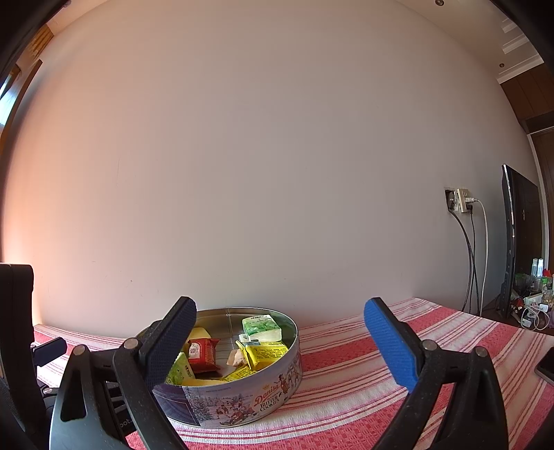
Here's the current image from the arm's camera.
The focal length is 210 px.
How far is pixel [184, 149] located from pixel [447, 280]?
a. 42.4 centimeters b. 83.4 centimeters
b

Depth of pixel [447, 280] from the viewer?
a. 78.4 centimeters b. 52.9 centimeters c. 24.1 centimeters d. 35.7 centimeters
b

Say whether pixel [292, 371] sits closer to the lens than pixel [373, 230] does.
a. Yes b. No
a

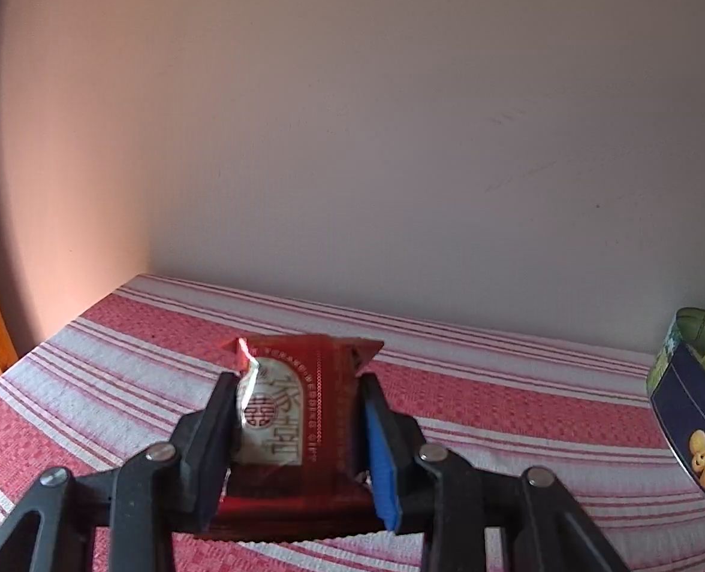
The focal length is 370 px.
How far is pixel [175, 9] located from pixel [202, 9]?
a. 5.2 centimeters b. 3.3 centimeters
b

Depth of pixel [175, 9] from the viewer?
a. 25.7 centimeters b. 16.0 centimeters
a

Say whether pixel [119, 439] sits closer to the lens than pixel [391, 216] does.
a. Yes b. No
a

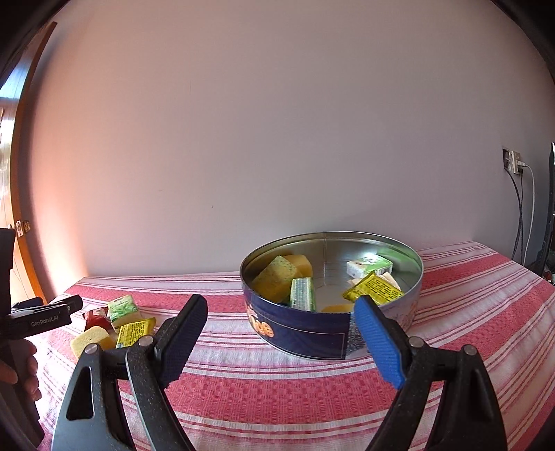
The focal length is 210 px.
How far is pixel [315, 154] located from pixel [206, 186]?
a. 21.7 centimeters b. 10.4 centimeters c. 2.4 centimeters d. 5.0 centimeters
a

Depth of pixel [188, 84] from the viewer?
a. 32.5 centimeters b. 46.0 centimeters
a

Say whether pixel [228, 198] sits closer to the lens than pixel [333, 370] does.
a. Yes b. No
b

